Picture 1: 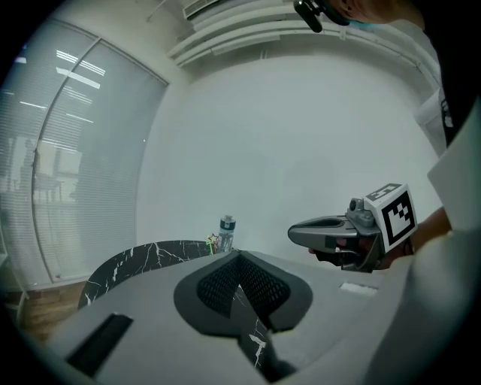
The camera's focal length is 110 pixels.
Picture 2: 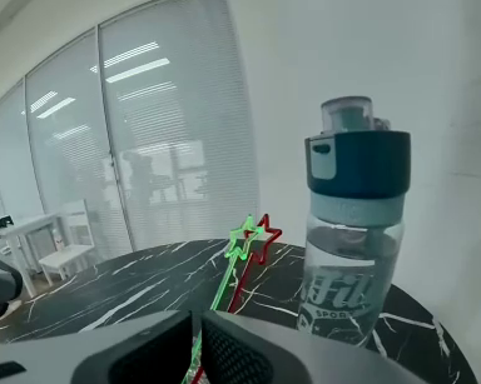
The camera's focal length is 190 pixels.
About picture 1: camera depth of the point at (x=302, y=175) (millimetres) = 664
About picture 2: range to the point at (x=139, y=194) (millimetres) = 1352
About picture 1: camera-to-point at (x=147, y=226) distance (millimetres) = 1065
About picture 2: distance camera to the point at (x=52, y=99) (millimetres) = 1184
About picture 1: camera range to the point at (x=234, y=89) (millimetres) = 891
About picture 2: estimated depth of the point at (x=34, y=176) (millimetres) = 1292
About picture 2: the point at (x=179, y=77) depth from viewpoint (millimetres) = 1205
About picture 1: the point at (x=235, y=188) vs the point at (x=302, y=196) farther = point at (x=235, y=188)
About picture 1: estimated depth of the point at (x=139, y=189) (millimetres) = 1012
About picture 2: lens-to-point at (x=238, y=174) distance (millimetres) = 1312
